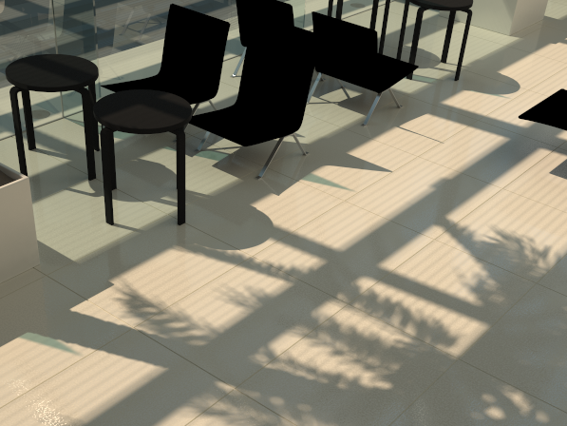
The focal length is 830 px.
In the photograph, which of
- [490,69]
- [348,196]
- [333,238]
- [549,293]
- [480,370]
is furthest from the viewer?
[490,69]

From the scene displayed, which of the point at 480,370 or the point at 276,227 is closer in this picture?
the point at 480,370

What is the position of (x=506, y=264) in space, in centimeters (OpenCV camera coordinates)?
(160, 38, 597)

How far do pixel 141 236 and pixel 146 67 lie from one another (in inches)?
108

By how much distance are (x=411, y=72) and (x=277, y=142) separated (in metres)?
2.65

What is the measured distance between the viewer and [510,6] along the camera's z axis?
34.2ft

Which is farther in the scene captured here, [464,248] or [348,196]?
[348,196]

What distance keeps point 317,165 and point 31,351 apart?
3.18m

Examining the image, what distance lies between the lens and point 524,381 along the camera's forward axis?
484 centimetres

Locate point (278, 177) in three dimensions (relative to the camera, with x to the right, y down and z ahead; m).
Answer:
(-0.04, -0.28, 6.89)

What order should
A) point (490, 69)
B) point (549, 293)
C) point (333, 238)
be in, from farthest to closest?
point (490, 69) > point (333, 238) > point (549, 293)

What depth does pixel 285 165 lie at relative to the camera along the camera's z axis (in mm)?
7080

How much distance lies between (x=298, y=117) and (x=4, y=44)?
2.42m

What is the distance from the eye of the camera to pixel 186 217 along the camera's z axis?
623cm

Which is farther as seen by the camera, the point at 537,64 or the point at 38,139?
the point at 537,64

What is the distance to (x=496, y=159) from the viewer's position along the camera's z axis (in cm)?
749

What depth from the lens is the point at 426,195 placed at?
6802mm

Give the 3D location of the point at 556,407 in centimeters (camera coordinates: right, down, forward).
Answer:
(157, 111, 466)

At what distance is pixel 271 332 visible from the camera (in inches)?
200

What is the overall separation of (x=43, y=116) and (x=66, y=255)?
215cm

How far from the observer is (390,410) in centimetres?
454

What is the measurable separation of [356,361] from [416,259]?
1299mm

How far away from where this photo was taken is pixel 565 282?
582 cm
